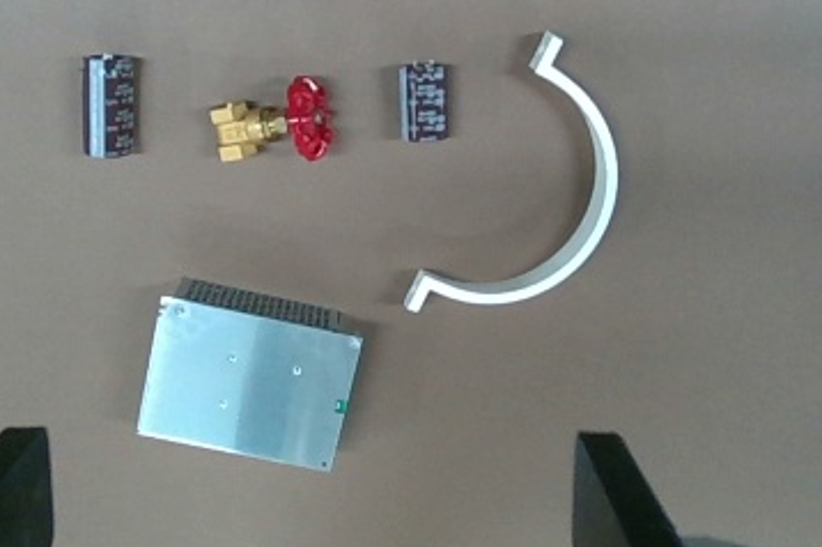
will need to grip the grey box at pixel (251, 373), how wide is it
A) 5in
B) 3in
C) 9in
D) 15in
A) 5in
